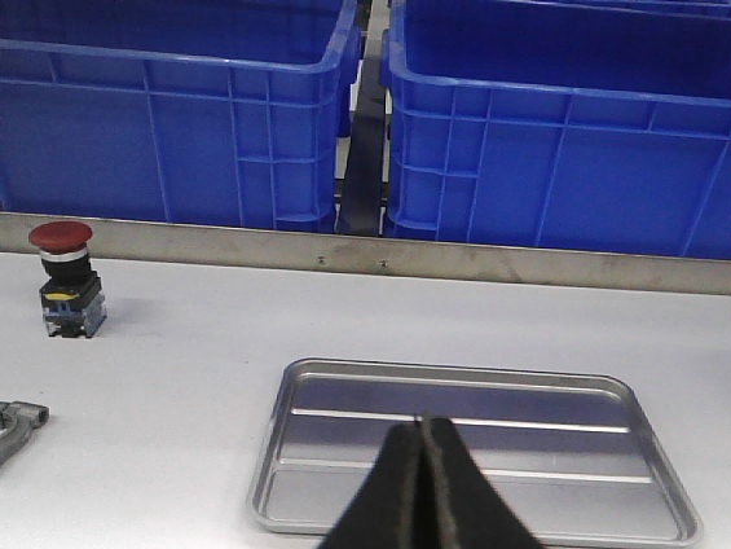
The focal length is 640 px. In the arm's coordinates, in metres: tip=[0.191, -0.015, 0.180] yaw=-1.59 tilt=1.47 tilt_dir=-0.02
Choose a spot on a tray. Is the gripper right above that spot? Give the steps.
Tray: at (567, 447)
Going straight down, the gripper lands: below the picture
Offset right in the picture ≈ 0.098 m
Offset up in the picture ≈ 0.220 m
Picture right, in the arm's axes = (cos(yaw), sin(yaw)) = (cos(-1.59), sin(-1.59)) = (-0.019, -1.000)
Picture up, in the arm's axes = (-sin(yaw), cos(yaw)) = (1.000, -0.019)
Move = offset right × picture right + offset up × picture up = 0.098 × (-0.019, -1.000) + 0.220 × (1.000, -0.019) = (0.218, -0.102) m
Target = tip + move = (0.191, -0.015) + (0.218, -0.102) = (0.409, -0.117) m
Length of the move = √(0.218² + (-0.102)²) = 0.241 m
Lined up (within 0.02 m)? 0.241 ≥ 0.02, so no
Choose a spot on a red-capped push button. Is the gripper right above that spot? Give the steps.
Red-capped push button: at (67, 236)
Going straight down, the gripper lands: below the picture
Offset right in the picture ≈ -0.233 m
Offset up in the picture ≈ 0.312 m
Picture right, in the arm's axes = (cos(yaw), sin(yaw)) = (cos(-1.59), sin(-1.59)) = (-0.019, -1.000)
Picture up, in the arm's axes = (-sin(yaw), cos(yaw)) = (1.000, -0.019)
Move = offset right × picture right + offset up × picture up = -0.233 × (-0.019, -1.000) + 0.312 × (1.000, -0.019) = (0.316, 0.227) m
Target = tip + move = (0.191, -0.015) + (0.316, 0.227) = (0.507, 0.212) m
Length of the move = √(0.316² + 0.227²) = 0.389 m
Lined up (within 0.02 m)? 0.389 ≥ 0.02, so no
